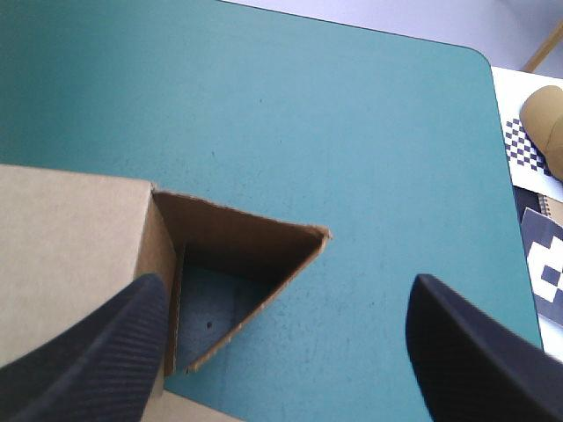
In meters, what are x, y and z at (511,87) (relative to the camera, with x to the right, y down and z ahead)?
(0.318, -0.142, 0.605)

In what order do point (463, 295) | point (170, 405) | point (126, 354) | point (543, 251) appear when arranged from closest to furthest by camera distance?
1. point (126, 354)
2. point (170, 405)
3. point (463, 295)
4. point (543, 251)

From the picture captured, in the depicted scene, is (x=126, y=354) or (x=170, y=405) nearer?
(x=126, y=354)

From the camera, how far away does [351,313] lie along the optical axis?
1.364 feet

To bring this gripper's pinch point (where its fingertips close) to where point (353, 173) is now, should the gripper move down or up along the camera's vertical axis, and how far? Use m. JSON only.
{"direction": "up", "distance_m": 0.051}

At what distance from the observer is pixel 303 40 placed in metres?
0.546

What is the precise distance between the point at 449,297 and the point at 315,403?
0.316m

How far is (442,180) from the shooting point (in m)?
0.500

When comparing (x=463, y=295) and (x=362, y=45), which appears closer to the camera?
(x=463, y=295)

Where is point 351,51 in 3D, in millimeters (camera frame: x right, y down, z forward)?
(90, -178, 556)

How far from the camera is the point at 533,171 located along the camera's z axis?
552mm

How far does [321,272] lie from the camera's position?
16.76 inches

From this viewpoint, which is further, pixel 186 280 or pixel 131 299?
pixel 186 280

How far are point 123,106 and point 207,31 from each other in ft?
0.471

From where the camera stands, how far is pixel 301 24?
557mm

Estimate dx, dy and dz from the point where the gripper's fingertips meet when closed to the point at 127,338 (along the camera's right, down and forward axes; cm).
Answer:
(-3.4, 0.0, -2.8)

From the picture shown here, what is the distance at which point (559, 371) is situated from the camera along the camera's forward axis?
0.243 ft

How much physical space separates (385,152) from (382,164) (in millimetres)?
18

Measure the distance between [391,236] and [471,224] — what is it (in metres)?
0.098

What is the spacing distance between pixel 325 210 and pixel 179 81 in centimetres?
21.6

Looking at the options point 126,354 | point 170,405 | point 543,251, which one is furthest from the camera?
point 543,251

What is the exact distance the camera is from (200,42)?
20.17 inches

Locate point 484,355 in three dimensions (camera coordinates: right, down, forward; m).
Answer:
(0.037, 0.030, 0.080)

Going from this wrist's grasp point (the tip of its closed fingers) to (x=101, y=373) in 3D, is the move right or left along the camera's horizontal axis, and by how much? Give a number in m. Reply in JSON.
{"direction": "left", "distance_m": 0.035}

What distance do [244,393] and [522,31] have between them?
1678 mm

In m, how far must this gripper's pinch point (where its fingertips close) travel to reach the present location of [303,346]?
0.293

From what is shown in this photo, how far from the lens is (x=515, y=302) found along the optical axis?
45.4 centimetres
